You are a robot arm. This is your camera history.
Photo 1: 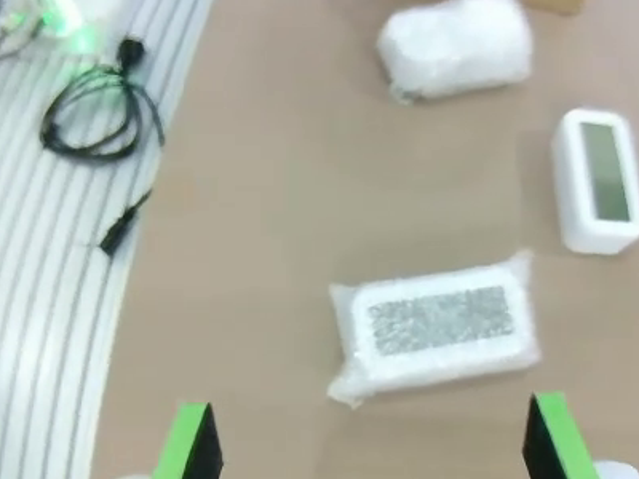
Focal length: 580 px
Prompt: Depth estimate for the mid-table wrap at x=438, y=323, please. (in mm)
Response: Looks like 433 mm.

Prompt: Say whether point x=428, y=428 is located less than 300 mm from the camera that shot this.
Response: Nope

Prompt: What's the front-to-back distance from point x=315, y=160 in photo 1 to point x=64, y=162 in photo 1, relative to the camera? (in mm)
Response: Point x=64, y=162 in photo 1 is 157 mm farther back.

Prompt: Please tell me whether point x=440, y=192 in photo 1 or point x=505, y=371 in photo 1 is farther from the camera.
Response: I think point x=440, y=192 in photo 1.

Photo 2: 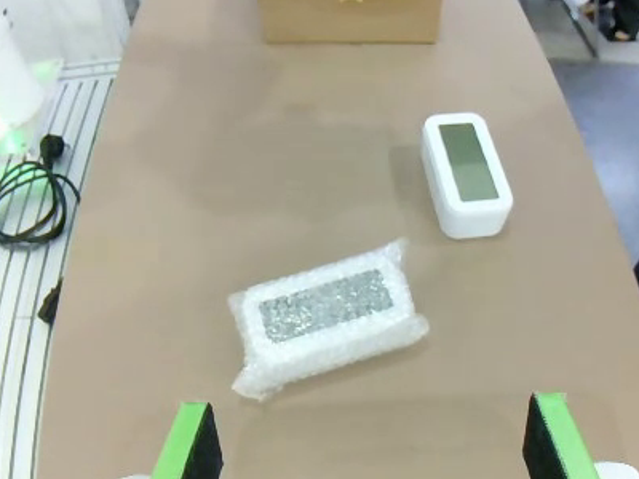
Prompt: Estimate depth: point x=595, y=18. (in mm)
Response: It's 2281 mm away.

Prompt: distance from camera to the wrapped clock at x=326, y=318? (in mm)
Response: 477 mm from the camera.

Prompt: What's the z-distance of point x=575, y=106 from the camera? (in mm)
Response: Looks like 2009 mm.

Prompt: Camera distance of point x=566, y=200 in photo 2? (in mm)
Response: Point x=566, y=200 in photo 2 sits about 608 mm away.

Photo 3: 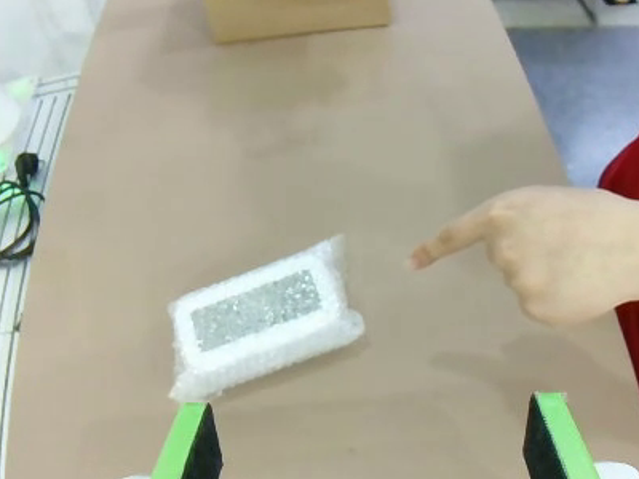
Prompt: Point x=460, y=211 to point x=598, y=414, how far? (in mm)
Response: Roughly 242 mm.

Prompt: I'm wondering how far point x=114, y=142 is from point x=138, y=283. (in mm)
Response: Somewhere around 213 mm.

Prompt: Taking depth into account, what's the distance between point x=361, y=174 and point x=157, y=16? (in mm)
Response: Estimated: 458 mm.

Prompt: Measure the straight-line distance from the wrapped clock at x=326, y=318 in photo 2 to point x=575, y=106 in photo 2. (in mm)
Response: Straight line: 1893 mm.

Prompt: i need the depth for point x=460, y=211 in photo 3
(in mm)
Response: Roughly 576 mm.

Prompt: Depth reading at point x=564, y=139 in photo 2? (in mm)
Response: Looks like 662 mm.

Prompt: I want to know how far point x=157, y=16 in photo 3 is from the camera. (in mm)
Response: Maybe 831 mm.

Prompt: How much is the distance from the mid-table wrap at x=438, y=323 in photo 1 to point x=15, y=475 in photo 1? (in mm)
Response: I get 488 mm.

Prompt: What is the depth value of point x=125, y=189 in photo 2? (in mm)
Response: Approximately 636 mm.

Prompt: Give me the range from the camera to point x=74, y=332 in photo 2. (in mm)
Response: The camera is 535 mm from point x=74, y=332 in photo 2.

